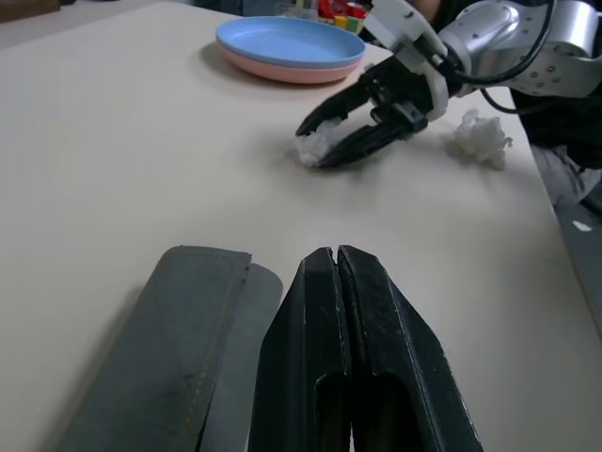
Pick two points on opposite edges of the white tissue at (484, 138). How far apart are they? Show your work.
Physical size ≈ 4.9 cm
Opposite edges: (456, 129), (505, 146)
Size in the image = √((505 - 456)² + (146 - 129)²) = 52 px
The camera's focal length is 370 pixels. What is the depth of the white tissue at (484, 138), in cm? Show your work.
Distance = focal length · physical size / size in the image = 370 · 4.9 / 52 = 34.9 cm
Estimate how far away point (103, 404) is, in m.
0.130
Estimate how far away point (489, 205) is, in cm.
30.5
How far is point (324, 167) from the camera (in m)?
0.309
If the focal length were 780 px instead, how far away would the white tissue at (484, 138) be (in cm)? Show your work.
Distance = focal length · physical size / size in the image = 780 · 4.9 / 52 = 73.5 cm
